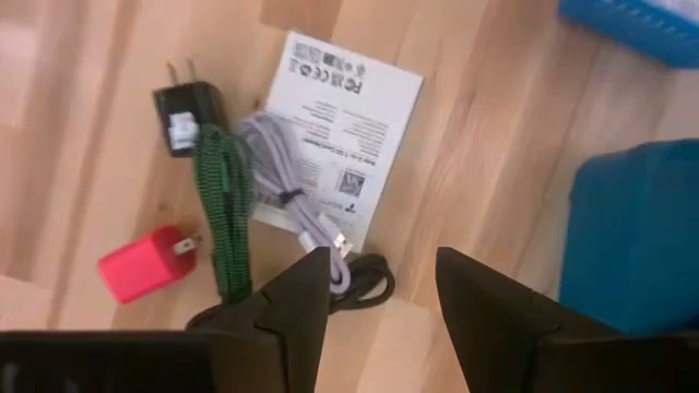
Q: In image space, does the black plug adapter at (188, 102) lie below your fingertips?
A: No.
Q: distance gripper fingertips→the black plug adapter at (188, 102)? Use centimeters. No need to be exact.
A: Distance is 16 centimeters.
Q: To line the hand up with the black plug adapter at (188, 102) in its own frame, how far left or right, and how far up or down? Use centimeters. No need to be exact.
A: It's 10 centimeters to the left and 4 centimeters up.
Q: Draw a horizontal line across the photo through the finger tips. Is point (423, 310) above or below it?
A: In the photo, point (423, 310) is below the finger tips.
